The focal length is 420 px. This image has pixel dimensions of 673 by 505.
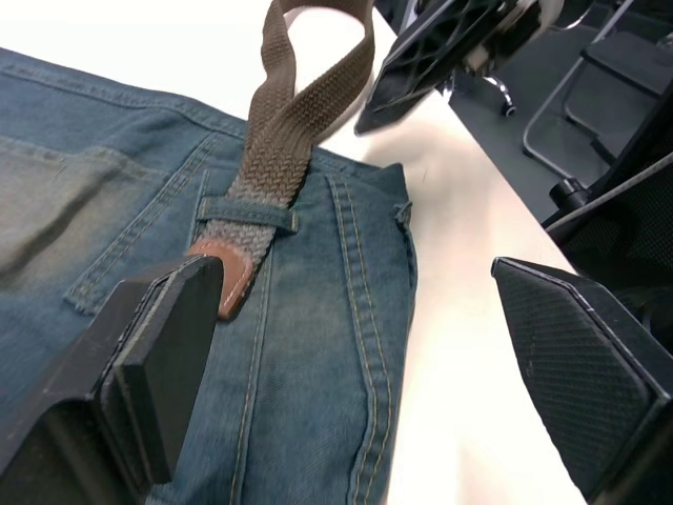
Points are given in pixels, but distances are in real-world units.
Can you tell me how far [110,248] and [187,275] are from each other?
0.542 feet

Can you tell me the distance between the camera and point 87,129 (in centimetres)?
27.8

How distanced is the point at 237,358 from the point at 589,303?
14.9 centimetres

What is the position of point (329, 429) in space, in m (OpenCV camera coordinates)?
(-0.002, 0.074, 0.171)

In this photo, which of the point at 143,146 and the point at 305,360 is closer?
the point at 305,360

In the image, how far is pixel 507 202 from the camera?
31.8 cm

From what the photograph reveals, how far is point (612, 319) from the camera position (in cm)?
6.7

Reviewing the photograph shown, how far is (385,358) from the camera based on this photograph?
196mm

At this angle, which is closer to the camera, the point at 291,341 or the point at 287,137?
the point at 291,341

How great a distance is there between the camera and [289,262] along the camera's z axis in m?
0.224

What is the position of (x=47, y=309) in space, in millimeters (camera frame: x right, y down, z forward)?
(-133, 27, 190)

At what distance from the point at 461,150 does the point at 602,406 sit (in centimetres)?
31.5

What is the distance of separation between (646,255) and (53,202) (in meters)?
0.578

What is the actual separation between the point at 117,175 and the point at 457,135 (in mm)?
273

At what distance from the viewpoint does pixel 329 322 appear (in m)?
0.204

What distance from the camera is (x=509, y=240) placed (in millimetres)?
290

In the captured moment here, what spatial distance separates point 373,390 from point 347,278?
0.203 ft

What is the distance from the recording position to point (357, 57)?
10.67 inches

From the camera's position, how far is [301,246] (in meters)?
0.231

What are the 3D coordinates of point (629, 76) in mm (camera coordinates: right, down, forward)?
(736, -436, 1027)

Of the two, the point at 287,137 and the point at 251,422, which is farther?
the point at 287,137
